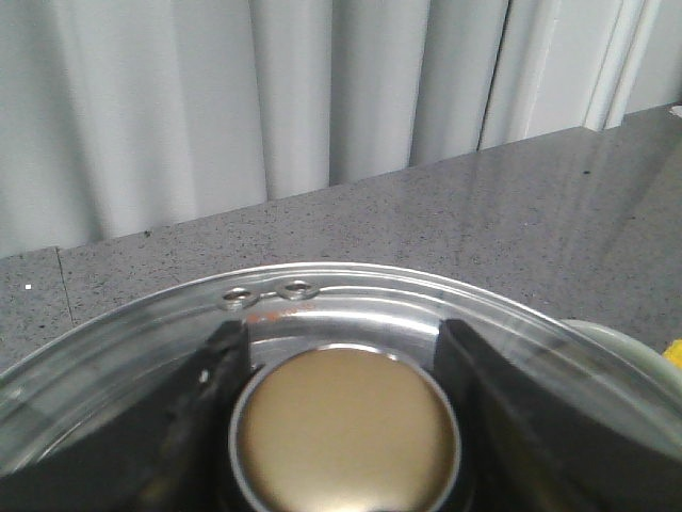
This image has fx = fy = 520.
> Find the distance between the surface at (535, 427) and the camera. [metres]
It's roughly 0.072 metres from the lens.
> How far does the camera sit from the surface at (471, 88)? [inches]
24.7 inches from the camera.
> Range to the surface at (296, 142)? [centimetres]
Roughly 53.6 centimetres from the viewpoint.
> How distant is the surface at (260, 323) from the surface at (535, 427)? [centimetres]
Close to 13.3 centimetres.
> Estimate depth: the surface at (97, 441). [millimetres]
Estimated at 67 millimetres.
